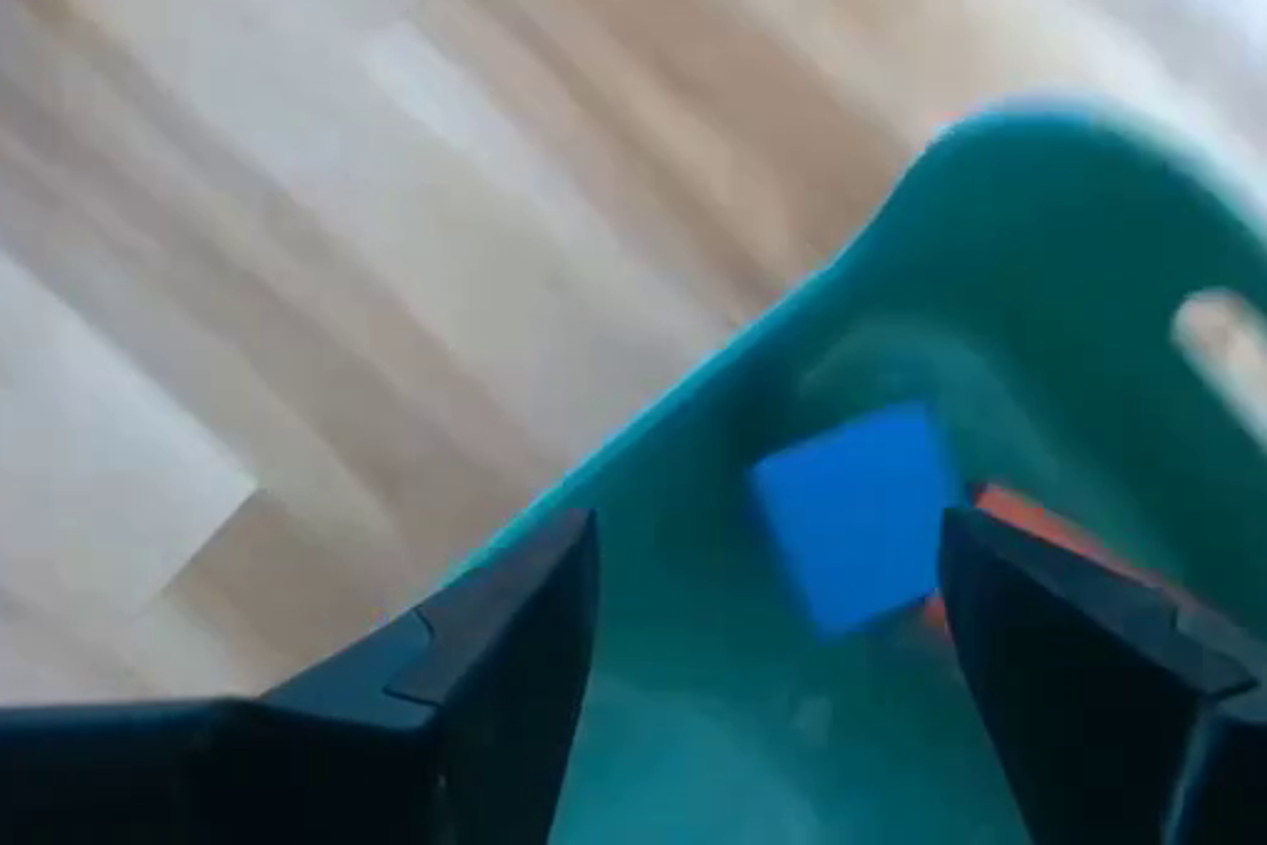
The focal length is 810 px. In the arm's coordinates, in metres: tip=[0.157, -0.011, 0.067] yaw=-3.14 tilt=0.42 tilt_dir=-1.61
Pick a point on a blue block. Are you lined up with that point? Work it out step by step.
Blue block: pixel (861, 486)
Going straight down, the gripper lands at: (759, 516)
Offset right in the picture ≈ 0.019 m
Offset up in the picture ≈ 0.005 m
Picture right, in the arm's axes = (cos(yaw), sin(yaw)) = (cos(-3.14), sin(-3.14)) = (-1.000, -0.002)
Picture up, in the arm's axes = (-sin(yaw), cos(yaw)) = (0.002, -1.000)
Move = offset right × picture right + offset up × picture up = 0.019 × (-1.000, -0.002) + 0.005 × (0.002, -1.000) = (-0.019, -0.005) m
Goal = tip + move = (0.157, -0.011) + (-0.019, -0.005) = (0.138, -0.016) m
Length of the move = √((-0.019)² + (-0.005)²) = 0.01965 m
Lined up (within 0.02 m)? 0.01965 < 0.02, so yes
